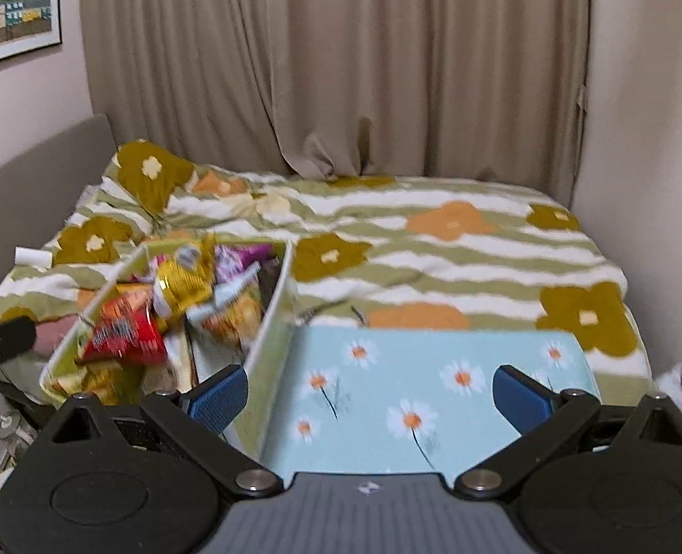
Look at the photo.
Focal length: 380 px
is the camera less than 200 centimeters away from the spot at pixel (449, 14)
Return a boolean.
true
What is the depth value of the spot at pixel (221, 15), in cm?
118.1 centimeters
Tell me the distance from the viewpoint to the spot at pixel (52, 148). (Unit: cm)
111.5 centimeters
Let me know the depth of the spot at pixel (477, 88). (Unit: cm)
116.8 centimeters
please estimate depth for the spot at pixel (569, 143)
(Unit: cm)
115.9 centimeters
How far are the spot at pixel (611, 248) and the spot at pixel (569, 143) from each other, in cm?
42.6 centimeters
